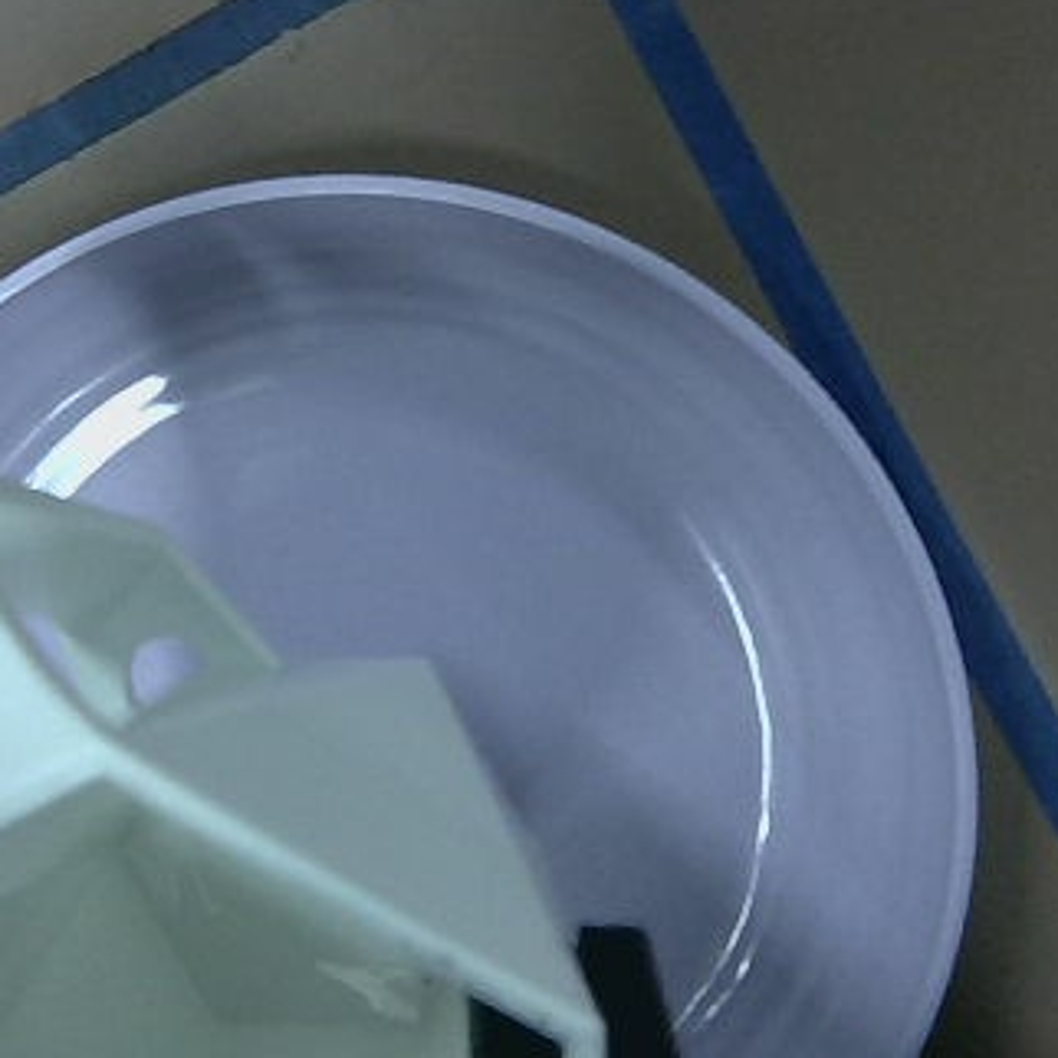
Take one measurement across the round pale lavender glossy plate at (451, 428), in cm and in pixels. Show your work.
Physical span: about 17.2 cm
Opposite edges: (73, 244), (967, 875)
Apparent span = sqrt((967 - 73)^2 + (875 - 244)^2) = 1094 px
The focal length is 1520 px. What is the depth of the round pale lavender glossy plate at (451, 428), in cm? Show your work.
Distance = focal length * physical span / apparent span = 1520 * 17.2 / 1094 = 23.9 cm
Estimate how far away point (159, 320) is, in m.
0.25
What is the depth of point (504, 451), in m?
0.26
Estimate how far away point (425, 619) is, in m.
0.26
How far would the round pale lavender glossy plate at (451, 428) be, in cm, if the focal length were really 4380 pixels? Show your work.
Distance = focal length * physical span / apparent span = 4380 * 17.2 / 1094 = 68.9 cm
